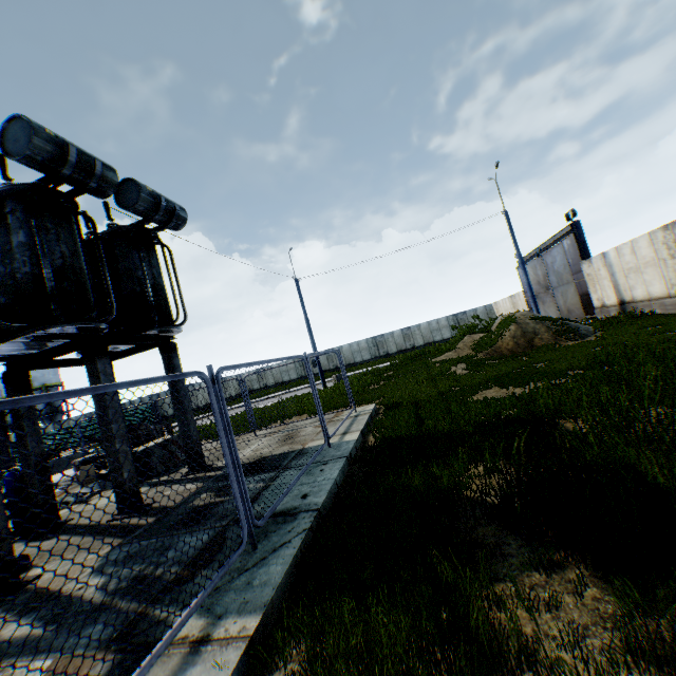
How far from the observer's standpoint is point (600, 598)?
2.34 m

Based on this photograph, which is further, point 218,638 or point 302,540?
point 302,540

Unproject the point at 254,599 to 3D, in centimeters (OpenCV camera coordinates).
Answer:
(-76, 236, 305)

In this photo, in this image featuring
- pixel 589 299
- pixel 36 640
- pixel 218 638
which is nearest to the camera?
pixel 218 638

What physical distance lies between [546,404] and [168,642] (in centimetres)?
622

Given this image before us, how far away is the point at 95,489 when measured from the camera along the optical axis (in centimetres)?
934

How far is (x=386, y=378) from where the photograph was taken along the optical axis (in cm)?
1648

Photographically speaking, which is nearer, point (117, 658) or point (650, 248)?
point (117, 658)

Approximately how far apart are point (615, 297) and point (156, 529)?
22.4 metres

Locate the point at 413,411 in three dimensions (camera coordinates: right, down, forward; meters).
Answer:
(1.91, 1.86, 8.55)

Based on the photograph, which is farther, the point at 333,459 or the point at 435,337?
the point at 435,337

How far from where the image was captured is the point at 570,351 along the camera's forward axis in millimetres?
11992

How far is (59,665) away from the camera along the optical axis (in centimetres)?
287

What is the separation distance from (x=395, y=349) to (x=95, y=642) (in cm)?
4377

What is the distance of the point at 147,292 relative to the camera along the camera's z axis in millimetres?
8461

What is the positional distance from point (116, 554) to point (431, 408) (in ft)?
22.6

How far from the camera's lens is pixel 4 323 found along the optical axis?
5953mm

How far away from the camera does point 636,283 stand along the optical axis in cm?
1620

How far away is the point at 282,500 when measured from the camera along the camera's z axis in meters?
4.85

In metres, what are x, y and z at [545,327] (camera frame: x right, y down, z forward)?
(9.43, -0.46, 15.36)

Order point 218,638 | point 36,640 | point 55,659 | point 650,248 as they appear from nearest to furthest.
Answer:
point 218,638 < point 55,659 < point 36,640 < point 650,248

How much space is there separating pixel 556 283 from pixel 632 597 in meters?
27.3

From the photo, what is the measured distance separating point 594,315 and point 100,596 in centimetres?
2536
